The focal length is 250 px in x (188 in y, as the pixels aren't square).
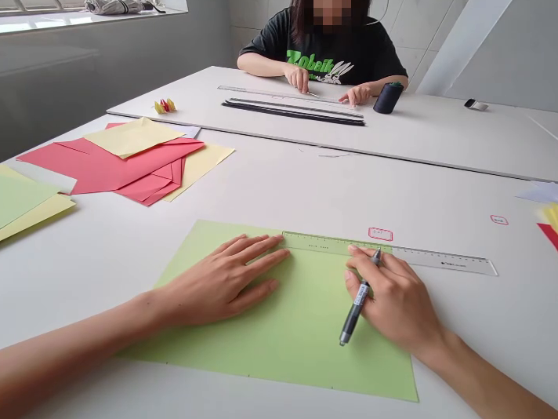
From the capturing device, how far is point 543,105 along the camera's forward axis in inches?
30.86

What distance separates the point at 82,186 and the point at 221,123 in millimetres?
327

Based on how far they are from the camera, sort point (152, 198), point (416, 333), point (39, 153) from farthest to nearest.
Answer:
point (39, 153)
point (152, 198)
point (416, 333)

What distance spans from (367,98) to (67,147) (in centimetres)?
79.2

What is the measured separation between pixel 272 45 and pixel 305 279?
3.276ft

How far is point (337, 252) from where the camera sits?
35.8cm

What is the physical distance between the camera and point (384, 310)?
0.267 metres

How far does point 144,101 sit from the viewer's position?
0.651m

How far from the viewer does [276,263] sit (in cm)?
32.3

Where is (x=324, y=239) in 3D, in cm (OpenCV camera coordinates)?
(7.0, 5.7, 37.7)

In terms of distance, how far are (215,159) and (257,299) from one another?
13.89 inches

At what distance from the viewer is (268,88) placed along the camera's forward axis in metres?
0.775

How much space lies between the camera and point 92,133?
0.542 m

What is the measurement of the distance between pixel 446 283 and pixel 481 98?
95.7cm

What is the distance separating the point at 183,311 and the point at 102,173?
0.361 metres

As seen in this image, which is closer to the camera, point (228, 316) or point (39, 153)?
point (228, 316)

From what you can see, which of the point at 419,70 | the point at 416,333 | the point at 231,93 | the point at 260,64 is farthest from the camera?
the point at 419,70

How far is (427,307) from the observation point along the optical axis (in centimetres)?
27.4

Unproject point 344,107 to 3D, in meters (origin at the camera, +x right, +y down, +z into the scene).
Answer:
(0.197, -0.401, 0.684)

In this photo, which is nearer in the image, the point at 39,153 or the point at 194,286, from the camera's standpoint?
the point at 194,286

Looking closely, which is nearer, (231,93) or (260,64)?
(231,93)

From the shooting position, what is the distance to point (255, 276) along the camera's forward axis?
300mm

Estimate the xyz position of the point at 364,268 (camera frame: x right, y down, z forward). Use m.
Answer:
(0.100, 0.088, 0.290)
